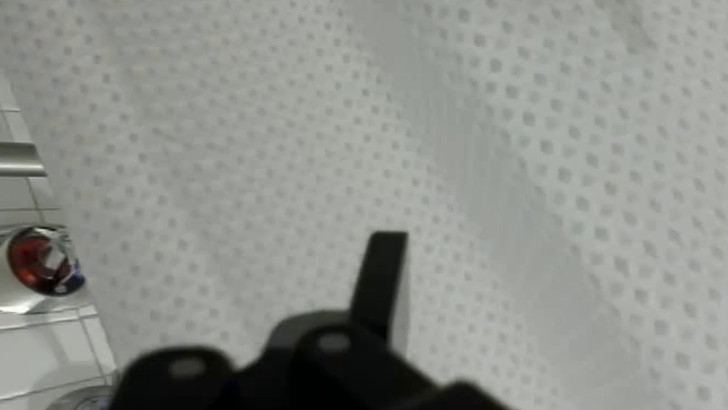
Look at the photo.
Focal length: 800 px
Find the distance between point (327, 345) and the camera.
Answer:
11.3 cm
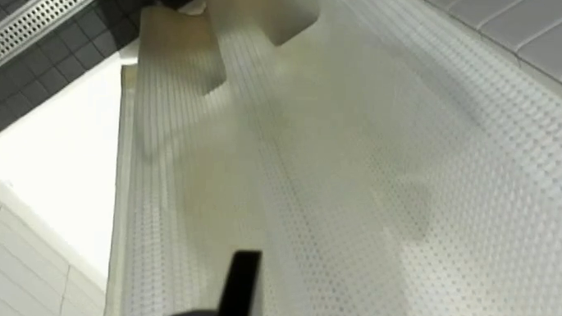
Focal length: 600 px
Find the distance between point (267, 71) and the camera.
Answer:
90.6 cm
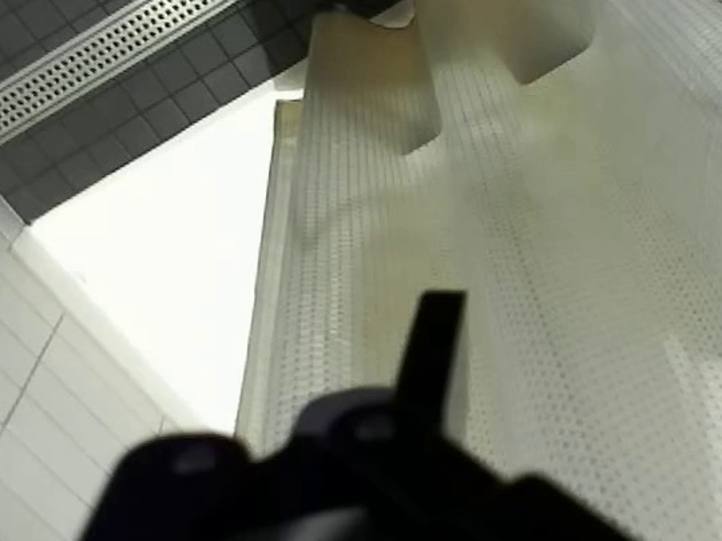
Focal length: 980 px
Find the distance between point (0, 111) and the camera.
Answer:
162.9 cm
